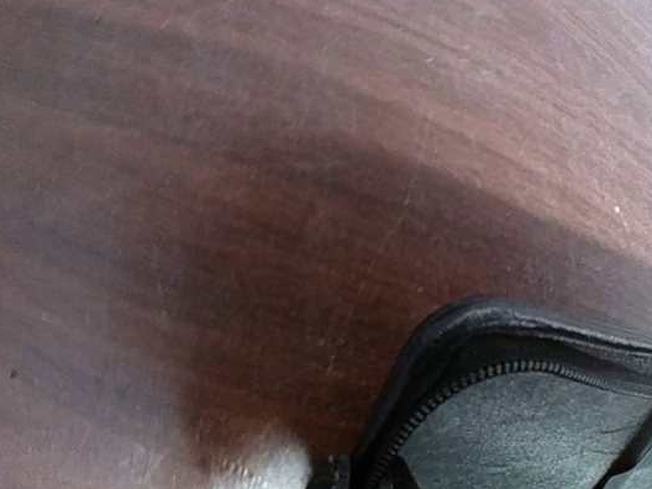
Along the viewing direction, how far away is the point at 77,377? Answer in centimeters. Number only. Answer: 10.0
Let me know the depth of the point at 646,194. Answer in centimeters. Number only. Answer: 14.5
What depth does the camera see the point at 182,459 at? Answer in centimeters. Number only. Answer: 10.5
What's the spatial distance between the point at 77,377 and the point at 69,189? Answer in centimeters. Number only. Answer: 5.2
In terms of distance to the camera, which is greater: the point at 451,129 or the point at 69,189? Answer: point at 451,129
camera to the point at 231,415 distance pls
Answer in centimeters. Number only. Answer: 10.9
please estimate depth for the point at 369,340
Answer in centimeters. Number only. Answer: 11.7
